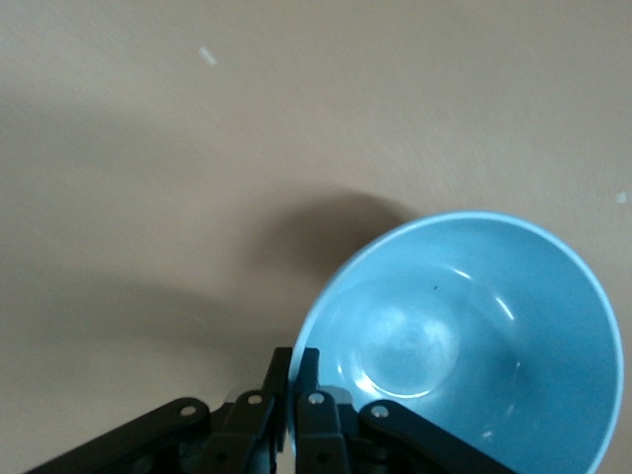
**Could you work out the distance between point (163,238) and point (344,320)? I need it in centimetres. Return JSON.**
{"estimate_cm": 9.3}

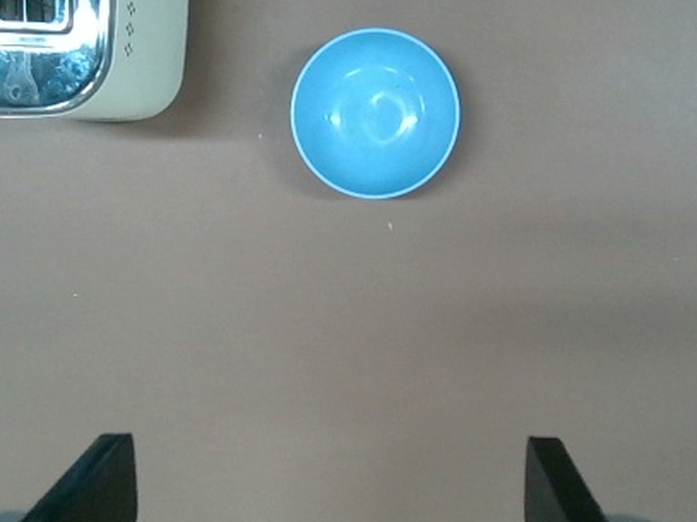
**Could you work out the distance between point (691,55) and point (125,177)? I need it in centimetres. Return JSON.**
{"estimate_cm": 50.5}

